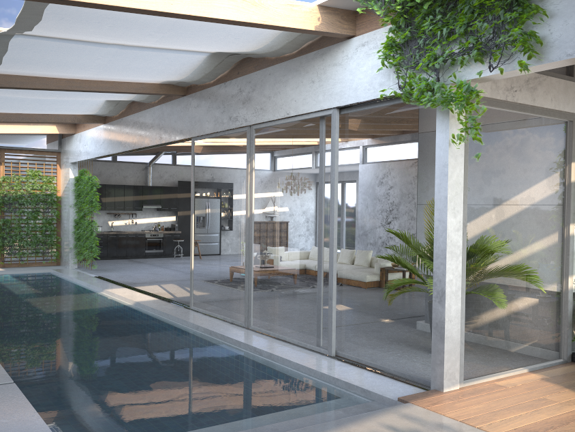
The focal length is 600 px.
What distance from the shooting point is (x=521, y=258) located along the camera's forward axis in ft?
19.7

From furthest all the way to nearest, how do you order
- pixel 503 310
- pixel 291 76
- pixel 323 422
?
pixel 291 76, pixel 503 310, pixel 323 422

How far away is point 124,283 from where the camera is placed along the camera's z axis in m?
12.8

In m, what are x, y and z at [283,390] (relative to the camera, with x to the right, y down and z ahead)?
(-0.03, 1.62, 5.61)

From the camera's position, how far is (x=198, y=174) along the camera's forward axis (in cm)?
944

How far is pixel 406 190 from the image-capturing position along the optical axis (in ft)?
19.2

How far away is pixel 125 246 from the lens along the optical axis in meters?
18.6

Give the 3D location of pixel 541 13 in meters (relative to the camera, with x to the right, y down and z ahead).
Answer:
(1.88, -1.49, 4.46)

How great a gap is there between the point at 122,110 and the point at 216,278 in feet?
17.0

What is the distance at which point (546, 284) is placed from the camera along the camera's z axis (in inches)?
246

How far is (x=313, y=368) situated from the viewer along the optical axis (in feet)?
20.3

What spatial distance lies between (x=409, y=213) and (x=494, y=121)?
46.2 inches

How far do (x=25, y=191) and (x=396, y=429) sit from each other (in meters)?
14.0

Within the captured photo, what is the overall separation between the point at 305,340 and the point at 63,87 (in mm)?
5075

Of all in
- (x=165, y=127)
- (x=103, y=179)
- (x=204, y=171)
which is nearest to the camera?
(x=204, y=171)

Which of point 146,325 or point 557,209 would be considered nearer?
point 557,209

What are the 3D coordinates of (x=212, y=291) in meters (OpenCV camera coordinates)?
(-1.13, 1.13, 9.04)

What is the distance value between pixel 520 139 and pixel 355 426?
3277 millimetres

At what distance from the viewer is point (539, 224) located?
6.15 metres

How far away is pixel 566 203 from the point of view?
21.1ft

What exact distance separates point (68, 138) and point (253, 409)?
12.6m

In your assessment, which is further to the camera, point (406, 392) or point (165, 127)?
point (165, 127)

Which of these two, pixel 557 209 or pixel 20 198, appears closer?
pixel 557 209
